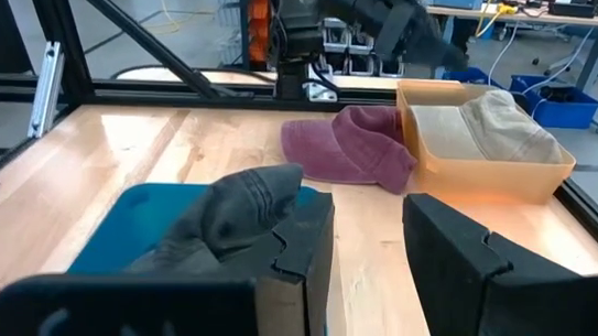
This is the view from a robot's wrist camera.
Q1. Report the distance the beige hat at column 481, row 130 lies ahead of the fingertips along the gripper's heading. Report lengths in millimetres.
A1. Still 373 millimetres.

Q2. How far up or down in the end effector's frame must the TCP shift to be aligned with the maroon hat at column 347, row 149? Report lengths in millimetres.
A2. The gripper should go 124 millimetres down.

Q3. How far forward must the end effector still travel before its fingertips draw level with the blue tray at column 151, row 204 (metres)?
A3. Something like 0.201 metres.

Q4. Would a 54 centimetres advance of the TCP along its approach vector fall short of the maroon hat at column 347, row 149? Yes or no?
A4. No.

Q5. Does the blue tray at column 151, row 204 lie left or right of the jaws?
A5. Left, as far as I can tell.

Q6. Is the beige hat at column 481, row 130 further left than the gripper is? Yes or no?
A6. No.

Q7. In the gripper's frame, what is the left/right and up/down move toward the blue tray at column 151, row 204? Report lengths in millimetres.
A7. To line the gripper up with the blue tray at column 151, row 204 in its own frame, it should move 186 millimetres left and 122 millimetres down.

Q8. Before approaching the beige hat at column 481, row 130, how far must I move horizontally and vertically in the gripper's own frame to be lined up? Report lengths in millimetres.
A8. The gripper should go 195 millimetres right and 106 millimetres down.

